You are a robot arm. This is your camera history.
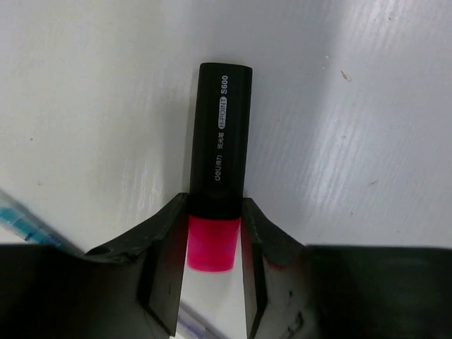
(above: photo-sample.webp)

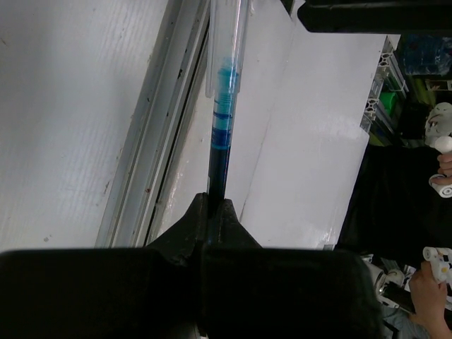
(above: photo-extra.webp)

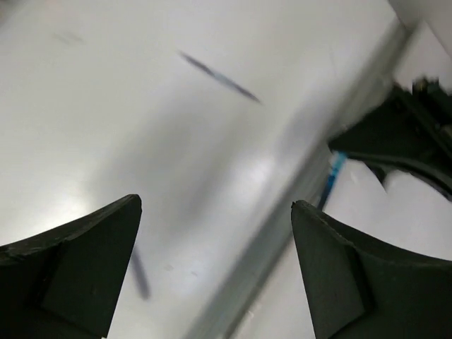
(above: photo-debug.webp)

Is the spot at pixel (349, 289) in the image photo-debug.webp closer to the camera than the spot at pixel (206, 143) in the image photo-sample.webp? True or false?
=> True
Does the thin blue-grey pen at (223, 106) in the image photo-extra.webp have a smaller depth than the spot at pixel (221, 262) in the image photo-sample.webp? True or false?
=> True
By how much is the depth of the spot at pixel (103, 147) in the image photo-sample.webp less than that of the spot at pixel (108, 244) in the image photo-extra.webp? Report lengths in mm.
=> 149 millimeters
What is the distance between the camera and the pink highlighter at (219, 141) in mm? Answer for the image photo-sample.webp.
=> 128 millimeters
